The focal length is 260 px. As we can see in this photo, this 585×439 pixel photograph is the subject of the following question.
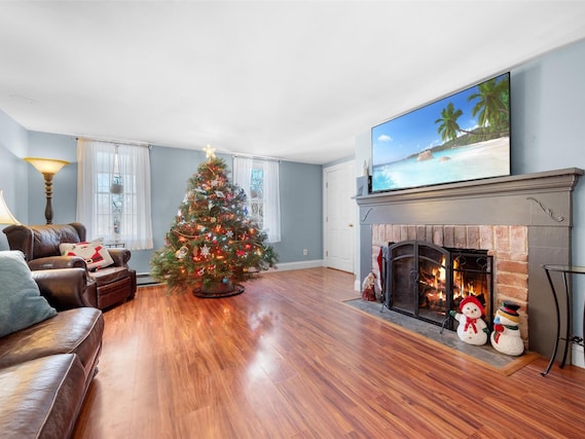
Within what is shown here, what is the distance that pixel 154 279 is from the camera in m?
3.33

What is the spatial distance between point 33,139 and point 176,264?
266 centimetres

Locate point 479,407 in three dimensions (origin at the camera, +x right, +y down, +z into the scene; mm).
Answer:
(988, 997, 1412)

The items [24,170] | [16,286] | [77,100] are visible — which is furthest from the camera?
[24,170]

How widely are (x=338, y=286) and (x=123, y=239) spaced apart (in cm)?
331

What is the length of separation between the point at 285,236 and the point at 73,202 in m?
3.47

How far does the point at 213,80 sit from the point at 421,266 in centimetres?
269

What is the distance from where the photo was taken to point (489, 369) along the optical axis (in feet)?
5.82

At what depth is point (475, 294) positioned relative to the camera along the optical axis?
2381 millimetres

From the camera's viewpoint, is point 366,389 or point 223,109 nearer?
point 366,389

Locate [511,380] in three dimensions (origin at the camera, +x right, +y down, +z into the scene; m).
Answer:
(1.35, 1.00, 1.65)

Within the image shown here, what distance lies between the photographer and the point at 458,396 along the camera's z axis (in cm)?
150

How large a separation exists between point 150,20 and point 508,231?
9.71 ft

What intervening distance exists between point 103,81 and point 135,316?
7.49 ft

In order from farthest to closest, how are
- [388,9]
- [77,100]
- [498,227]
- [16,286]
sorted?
[77,100], [498,227], [388,9], [16,286]

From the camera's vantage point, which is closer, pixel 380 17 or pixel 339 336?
pixel 380 17

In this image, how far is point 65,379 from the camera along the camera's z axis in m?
0.97

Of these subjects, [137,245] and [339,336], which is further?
[137,245]

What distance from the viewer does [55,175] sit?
352 cm

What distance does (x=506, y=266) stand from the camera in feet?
6.97

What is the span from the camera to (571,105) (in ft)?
6.19

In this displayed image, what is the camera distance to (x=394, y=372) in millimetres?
1725

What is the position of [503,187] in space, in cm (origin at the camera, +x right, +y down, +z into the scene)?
(166, -25, 211)
